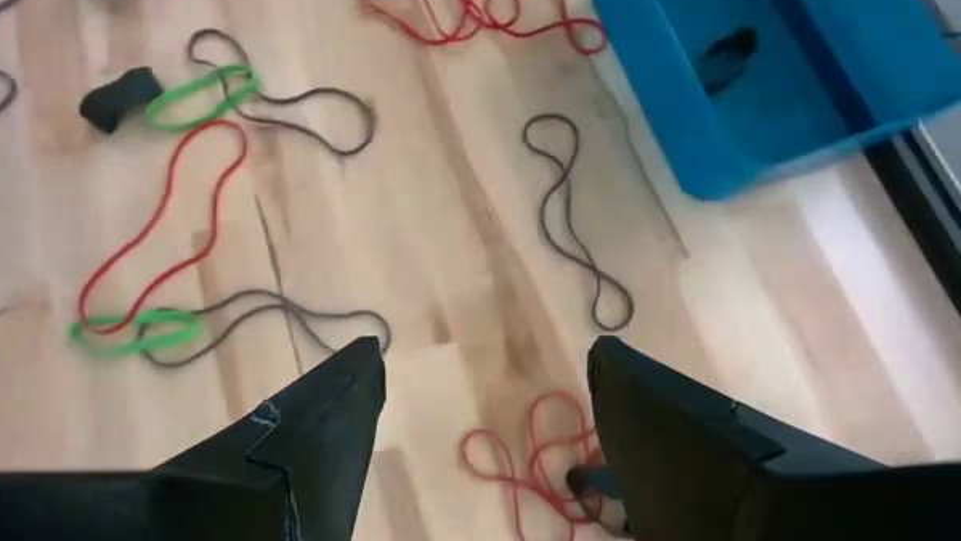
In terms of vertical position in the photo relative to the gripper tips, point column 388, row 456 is further down.
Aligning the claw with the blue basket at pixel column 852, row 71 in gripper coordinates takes 22.8 cm to the right and 6.0 cm up.
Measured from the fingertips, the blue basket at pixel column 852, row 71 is 33.0 cm away.
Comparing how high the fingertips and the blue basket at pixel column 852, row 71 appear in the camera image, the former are lower.
